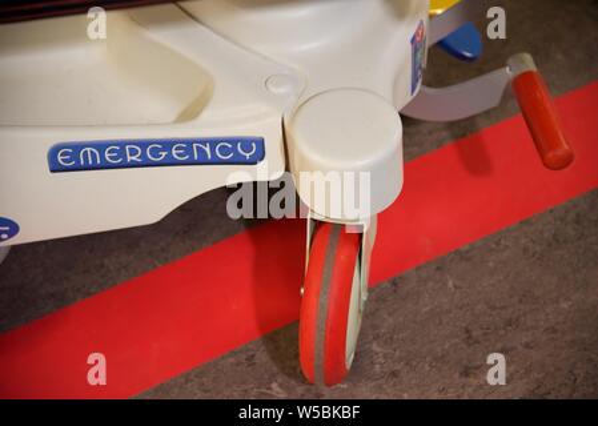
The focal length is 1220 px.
Prompt: Looking at this picture, how long is the blue plastic part at <155, 152>? Round it. Use a full sentence.
Response: The longest visible dimension of the blue plastic part at <155, 152> is 0.2 m.

Prompt: Figure out the length of the red handle grip. Round it. Use a full sentence.
Response: Measured end to end, the red handle grip is approximately 0.1 m.

Prompt: How wide is the caster swivel cap where the fingers would close on it? Round it. Use a full sentence.
Response: A grasp on the caster swivel cap requires a jaw opening of about 0.1 m.

Prompt: Does the red handle grip measure less than 0.05 m from side to side? Reply YES or NO.
Response: YES

Prompt: What distance is the caster wheel at <330, 305> from the camera at? Round it. Use a full sentence.
Response: The caster wheel at <330, 305> is at a depth of 1.3 m.

